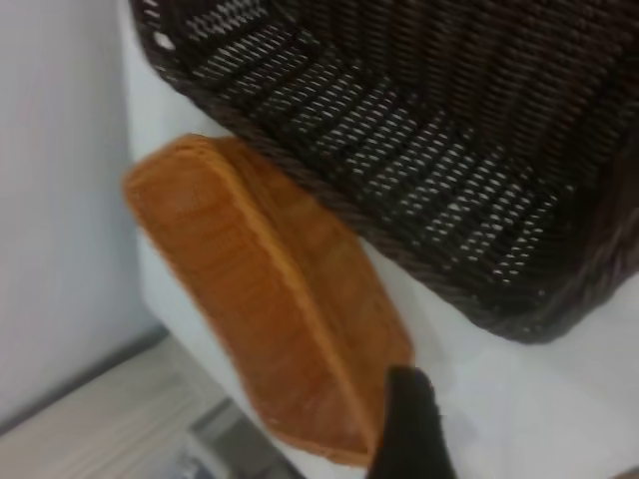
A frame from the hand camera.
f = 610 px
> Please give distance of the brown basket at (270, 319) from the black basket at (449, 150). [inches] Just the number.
11.7
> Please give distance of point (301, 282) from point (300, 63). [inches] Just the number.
5.4
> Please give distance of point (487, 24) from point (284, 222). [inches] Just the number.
6.7
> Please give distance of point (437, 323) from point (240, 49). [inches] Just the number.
9.2
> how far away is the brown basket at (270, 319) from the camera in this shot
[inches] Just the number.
22.5
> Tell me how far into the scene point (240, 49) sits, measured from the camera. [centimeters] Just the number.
35.3
